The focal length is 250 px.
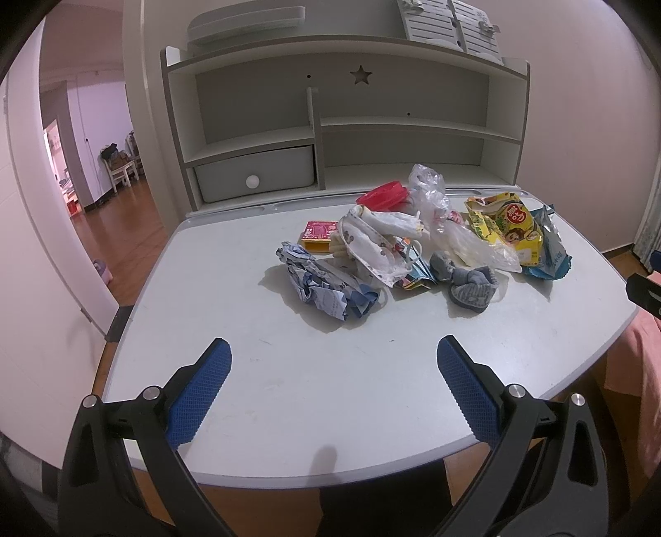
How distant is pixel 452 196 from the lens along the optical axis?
0.437 m

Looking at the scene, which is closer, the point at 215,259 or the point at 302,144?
the point at 215,259

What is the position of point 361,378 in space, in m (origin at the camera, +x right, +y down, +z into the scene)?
(0.024, 0.087, 0.186)

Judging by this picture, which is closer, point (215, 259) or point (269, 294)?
point (269, 294)

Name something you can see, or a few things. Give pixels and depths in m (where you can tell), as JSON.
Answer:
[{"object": "pale grey tabletop", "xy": [288, 371], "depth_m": 0.193}, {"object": "clear plastic bag", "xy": [446, 215]}, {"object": "white face mask", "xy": [376, 244], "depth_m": 0.222}, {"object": "grey sock", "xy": [471, 284], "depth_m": 0.219}, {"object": "crumpled blue-and-white wrapper", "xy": [326, 289], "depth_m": 0.221}, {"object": "yellow snack bag", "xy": [503, 227], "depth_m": 0.309}]

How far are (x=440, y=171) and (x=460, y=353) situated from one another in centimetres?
57.1

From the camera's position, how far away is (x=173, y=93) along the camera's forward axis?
29.8 cm

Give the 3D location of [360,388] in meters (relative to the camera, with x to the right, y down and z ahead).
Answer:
(0.022, 0.092, 0.179)

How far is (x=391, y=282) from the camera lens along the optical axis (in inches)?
8.71

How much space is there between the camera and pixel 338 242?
252 mm

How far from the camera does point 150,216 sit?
2158 millimetres

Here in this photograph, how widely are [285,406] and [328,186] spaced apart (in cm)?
40.2

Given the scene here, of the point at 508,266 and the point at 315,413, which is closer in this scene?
the point at 315,413

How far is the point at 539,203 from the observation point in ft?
1.381

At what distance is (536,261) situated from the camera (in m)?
0.237

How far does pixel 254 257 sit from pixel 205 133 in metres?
0.375

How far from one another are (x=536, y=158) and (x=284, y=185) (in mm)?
890

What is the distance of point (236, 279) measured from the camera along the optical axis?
0.932ft
